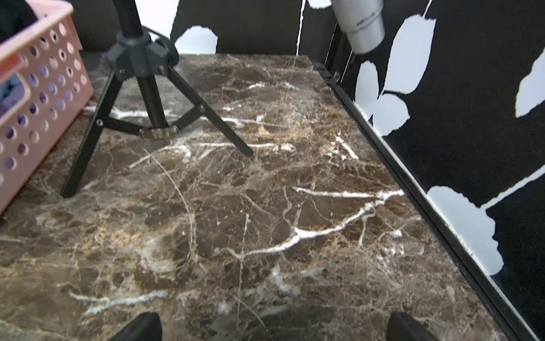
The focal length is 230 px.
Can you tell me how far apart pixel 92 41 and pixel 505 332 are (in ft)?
1.765

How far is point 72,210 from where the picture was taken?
0.184m

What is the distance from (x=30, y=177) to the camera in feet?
0.651

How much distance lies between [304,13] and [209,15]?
15.2 centimetres

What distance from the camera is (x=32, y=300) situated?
141 millimetres

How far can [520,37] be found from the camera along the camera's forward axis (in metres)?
0.219

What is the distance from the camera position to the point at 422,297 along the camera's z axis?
0.567 ft

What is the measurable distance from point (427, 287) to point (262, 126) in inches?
8.49

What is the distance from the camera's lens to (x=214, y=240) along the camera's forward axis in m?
0.182

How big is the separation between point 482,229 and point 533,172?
0.070 meters

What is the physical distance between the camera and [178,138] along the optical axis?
253 mm

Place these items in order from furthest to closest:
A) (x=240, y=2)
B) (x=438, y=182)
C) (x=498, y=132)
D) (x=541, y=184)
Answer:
1. (x=240, y=2)
2. (x=438, y=182)
3. (x=498, y=132)
4. (x=541, y=184)

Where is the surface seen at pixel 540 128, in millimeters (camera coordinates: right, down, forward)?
(233, -33, 208)

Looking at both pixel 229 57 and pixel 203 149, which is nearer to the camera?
pixel 203 149

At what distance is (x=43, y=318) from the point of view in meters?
0.136

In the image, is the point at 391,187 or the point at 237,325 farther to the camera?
the point at 391,187

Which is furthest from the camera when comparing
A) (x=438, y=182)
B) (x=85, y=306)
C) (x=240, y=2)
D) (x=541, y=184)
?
(x=240, y=2)

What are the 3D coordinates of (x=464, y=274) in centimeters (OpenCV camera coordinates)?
(15.8, 8.0, 19.0)

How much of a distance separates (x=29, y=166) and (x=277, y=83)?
28.9 centimetres

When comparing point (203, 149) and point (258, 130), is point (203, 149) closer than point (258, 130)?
Yes

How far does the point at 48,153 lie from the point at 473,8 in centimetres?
44.0

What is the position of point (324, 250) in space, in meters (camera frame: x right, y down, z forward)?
(0.042, 0.061, 0.188)

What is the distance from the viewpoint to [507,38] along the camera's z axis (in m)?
0.227
